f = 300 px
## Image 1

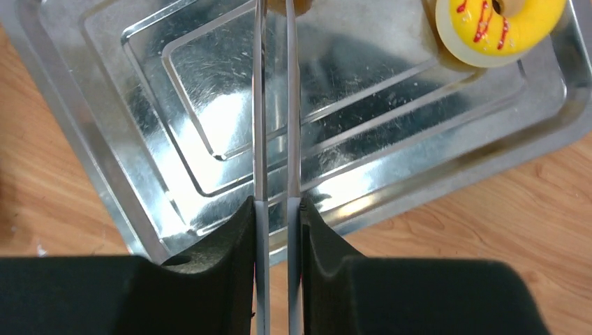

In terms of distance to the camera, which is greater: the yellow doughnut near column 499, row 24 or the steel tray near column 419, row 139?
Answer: steel tray
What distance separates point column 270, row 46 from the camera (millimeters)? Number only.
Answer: 206
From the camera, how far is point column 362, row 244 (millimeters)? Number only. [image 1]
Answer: 228
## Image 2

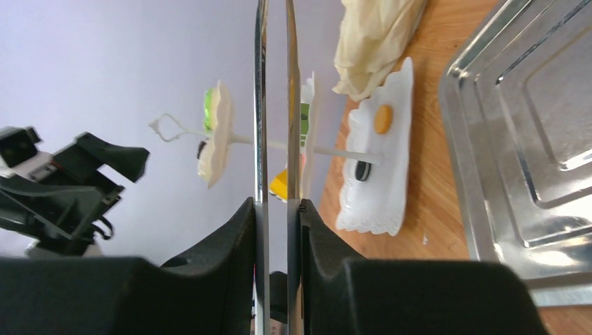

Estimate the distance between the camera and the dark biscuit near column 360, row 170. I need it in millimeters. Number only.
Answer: 540
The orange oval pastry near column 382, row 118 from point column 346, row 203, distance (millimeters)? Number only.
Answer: 177
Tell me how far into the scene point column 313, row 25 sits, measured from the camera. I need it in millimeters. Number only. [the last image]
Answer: 733
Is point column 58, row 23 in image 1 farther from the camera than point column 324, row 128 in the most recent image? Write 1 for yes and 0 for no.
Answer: 0
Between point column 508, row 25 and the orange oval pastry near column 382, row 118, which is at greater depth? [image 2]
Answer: orange oval pastry near column 382, row 118
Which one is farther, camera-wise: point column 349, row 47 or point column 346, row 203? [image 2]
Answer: point column 346, row 203
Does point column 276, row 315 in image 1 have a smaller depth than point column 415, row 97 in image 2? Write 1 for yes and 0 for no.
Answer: 1
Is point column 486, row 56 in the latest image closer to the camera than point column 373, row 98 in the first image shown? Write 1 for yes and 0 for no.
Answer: 0
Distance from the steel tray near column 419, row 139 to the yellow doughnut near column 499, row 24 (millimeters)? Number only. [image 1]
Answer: 81
